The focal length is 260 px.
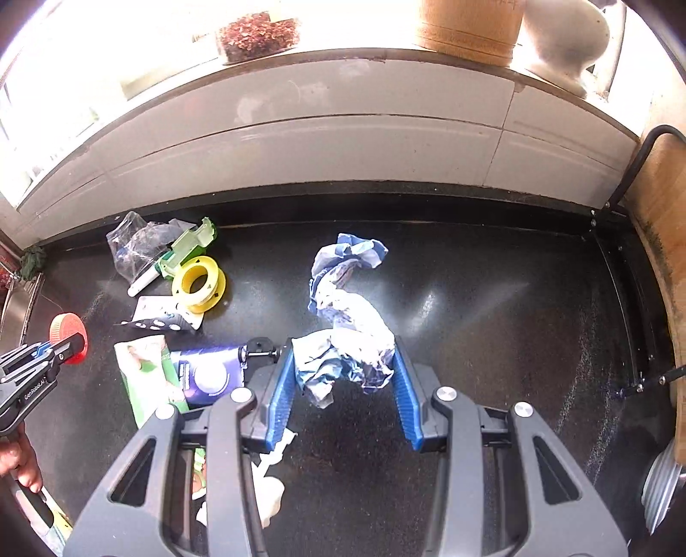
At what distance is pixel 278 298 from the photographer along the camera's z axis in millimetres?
237

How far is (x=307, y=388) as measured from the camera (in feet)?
0.34

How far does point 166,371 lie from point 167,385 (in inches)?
0.45

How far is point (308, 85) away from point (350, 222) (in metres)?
0.15

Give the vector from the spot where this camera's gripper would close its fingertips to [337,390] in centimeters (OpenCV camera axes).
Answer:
(-0.7, 5.0, 6.6)

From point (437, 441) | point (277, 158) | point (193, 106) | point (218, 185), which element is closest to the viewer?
point (437, 441)

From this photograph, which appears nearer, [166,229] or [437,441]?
[437,441]

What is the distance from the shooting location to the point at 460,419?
2.40 inches

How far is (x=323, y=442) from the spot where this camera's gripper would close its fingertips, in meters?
0.10

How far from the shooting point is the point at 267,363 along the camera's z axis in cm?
19.8

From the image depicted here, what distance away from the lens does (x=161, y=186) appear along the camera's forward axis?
243 mm

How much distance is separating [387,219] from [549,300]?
7.85 inches

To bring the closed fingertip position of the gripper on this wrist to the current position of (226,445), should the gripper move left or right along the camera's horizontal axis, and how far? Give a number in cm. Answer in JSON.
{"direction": "left", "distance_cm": 3.0}

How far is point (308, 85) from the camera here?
0.16 metres

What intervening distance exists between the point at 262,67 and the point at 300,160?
0.325 feet

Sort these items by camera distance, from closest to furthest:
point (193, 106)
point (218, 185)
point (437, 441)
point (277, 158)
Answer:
point (437, 441)
point (193, 106)
point (277, 158)
point (218, 185)

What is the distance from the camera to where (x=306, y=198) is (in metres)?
0.25

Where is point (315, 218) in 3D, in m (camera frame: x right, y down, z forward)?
(-0.032, -0.066, 0.274)

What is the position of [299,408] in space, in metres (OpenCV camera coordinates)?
(-0.036, 0.101, 0.189)

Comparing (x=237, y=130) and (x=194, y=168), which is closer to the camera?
(x=237, y=130)

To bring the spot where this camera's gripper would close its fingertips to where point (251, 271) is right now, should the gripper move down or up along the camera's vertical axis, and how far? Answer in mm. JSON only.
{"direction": "up", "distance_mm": 45}

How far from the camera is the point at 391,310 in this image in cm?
22.5

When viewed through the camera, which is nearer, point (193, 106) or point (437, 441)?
point (437, 441)

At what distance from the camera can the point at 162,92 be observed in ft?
0.47

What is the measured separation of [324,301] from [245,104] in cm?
17.9

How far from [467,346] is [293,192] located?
0.714 feet

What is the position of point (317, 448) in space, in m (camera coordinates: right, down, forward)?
(-0.021, 0.130, 0.173)
